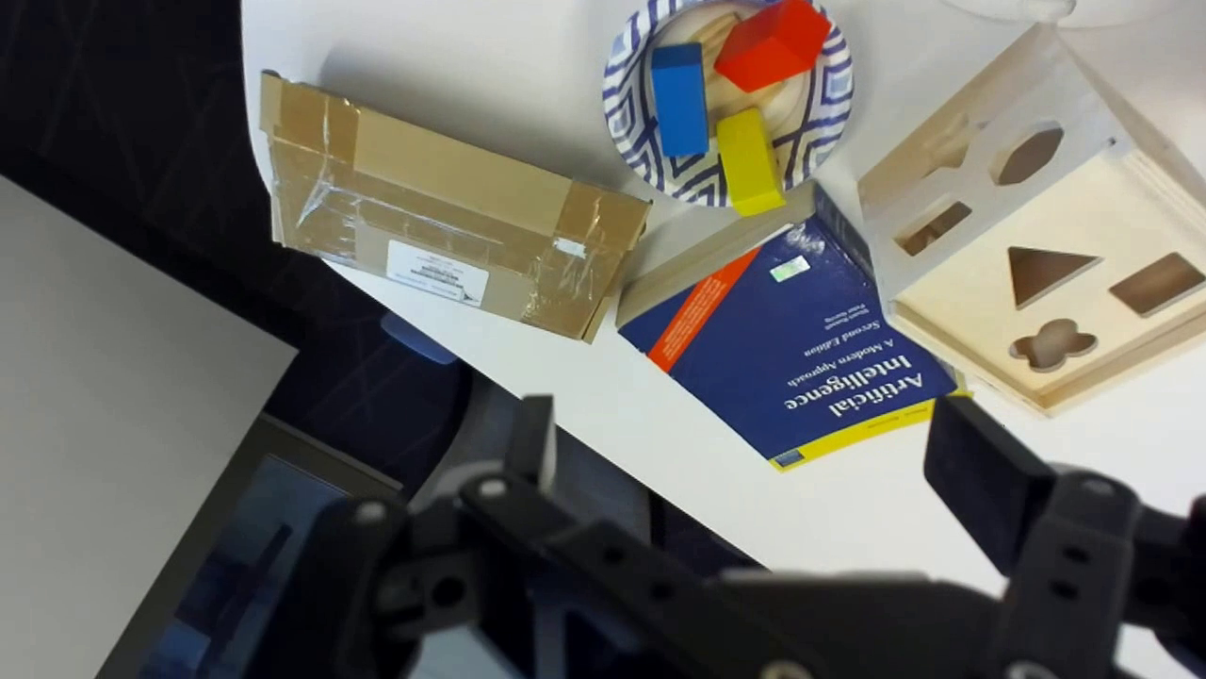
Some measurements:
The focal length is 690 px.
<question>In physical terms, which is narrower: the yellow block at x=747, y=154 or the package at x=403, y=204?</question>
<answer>the yellow block</answer>
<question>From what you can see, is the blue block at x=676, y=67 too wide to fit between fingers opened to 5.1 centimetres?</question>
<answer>no</answer>
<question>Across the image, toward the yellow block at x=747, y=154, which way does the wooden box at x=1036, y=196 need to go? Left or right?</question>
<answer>left</answer>
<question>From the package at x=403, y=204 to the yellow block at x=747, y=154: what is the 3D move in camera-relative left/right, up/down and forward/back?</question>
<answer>23 centimetres right, then 2 centimetres up, then 4 centimetres back</answer>
